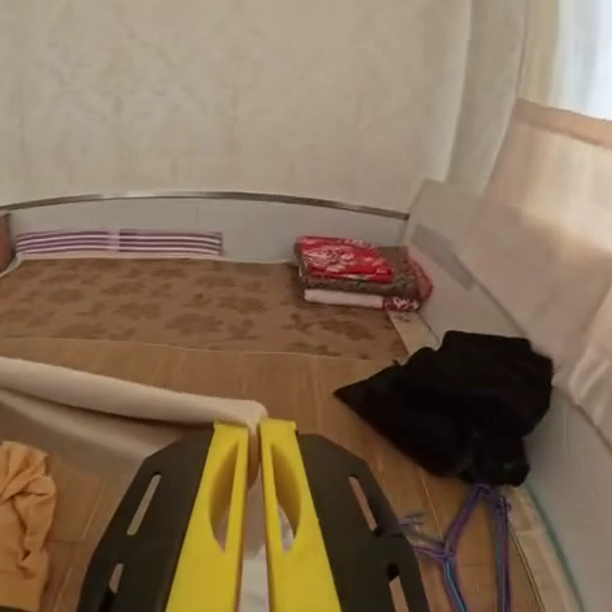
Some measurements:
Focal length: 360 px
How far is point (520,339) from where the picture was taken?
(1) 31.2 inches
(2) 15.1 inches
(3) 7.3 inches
(1) 31.2 inches

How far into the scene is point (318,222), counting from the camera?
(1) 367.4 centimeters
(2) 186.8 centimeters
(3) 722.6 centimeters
(2) 186.8 centimeters

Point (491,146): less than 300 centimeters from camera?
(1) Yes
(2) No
(1) Yes

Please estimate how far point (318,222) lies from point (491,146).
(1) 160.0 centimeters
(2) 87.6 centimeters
(2) 87.6 centimeters

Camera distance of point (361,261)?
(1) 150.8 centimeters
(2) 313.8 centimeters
(1) 150.8 centimeters

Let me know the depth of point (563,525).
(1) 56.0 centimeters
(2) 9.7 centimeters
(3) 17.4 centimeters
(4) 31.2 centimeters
(1) 56.0 centimeters

